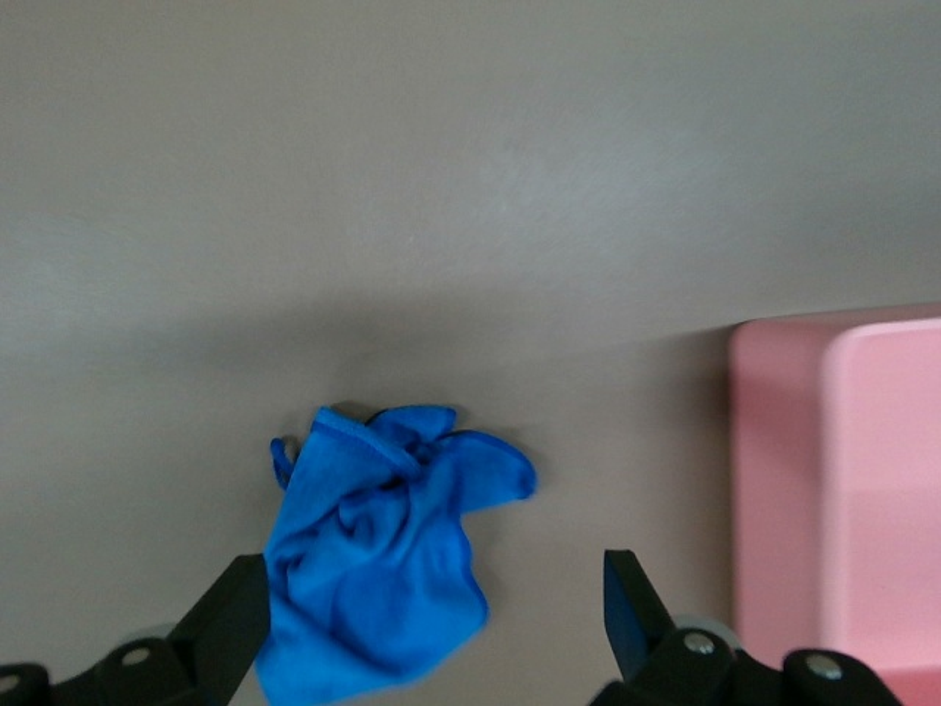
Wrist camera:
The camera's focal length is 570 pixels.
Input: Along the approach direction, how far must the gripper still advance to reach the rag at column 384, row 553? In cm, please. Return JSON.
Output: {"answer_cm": 8.8}
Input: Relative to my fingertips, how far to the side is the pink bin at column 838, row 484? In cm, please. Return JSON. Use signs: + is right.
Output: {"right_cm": 15.4}
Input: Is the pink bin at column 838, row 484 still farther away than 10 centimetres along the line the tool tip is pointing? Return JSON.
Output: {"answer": false}
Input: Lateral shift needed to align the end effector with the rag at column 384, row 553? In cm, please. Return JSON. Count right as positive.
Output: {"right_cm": -2.9}
